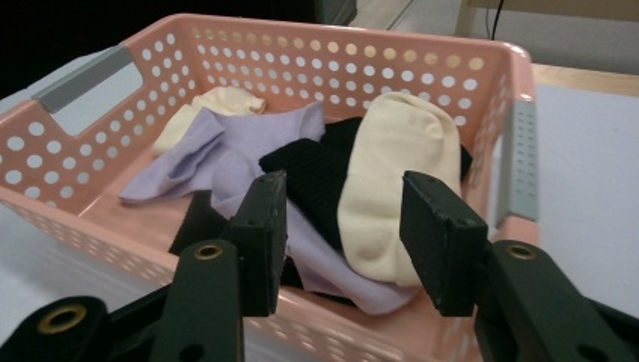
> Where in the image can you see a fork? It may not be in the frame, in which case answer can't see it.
can't see it
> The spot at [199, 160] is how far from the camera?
10.0 in
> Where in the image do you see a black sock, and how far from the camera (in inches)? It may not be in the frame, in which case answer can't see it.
[312, 177], 7.4 in
